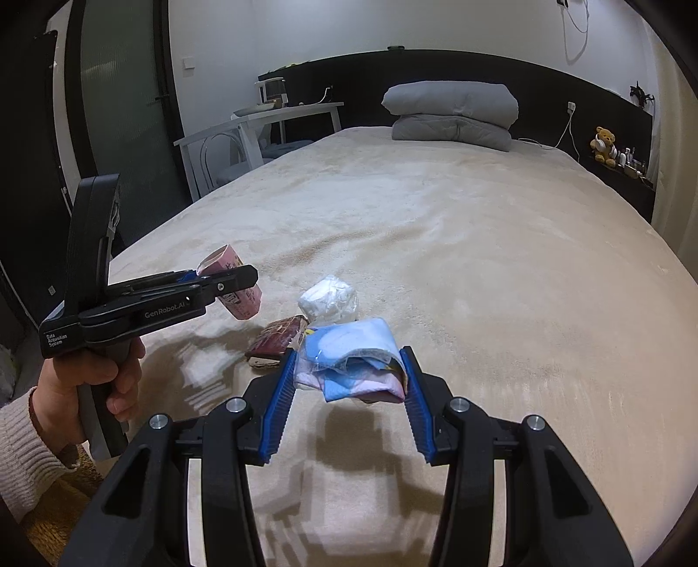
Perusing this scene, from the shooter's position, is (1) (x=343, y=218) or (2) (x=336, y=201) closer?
(1) (x=343, y=218)

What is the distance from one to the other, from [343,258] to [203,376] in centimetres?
21.7

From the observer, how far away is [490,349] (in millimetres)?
212

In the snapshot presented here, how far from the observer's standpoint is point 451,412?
0.227 feet

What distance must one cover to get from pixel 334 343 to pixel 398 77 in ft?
6.223

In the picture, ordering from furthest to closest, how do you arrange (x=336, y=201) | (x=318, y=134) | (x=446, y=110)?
(x=318, y=134), (x=446, y=110), (x=336, y=201)

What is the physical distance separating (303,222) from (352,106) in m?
1.639

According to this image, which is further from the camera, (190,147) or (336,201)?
(190,147)

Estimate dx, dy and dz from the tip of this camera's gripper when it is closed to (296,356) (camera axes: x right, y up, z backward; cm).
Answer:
(-2.2, 0.7, 1.7)

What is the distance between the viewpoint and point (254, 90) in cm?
161.7

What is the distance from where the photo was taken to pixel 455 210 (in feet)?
1.419

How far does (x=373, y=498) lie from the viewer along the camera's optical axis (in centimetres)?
13.6

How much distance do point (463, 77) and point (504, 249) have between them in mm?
1603

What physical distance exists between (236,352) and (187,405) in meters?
0.075

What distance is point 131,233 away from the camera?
3.648 feet

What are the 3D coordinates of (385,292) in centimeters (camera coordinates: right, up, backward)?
(4.3, -0.3, -28.8)

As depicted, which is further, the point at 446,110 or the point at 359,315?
the point at 446,110

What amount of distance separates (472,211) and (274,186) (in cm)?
50.0

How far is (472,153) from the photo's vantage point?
0.845m

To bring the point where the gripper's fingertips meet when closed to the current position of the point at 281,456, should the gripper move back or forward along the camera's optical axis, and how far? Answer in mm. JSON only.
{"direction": "forward", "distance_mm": 36}

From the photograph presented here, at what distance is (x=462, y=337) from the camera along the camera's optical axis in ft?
0.745

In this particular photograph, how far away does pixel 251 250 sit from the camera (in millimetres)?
378

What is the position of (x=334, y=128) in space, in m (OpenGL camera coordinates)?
(-0.080, 1.159, -1.692)

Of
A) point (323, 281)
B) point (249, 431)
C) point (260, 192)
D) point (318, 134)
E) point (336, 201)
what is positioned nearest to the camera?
point (249, 431)

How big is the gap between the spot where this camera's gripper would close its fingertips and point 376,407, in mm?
82

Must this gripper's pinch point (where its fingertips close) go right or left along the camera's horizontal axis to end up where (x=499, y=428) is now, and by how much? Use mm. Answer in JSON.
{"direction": "right", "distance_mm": 47}

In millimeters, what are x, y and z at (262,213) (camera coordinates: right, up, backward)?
(-168, 154, -513)
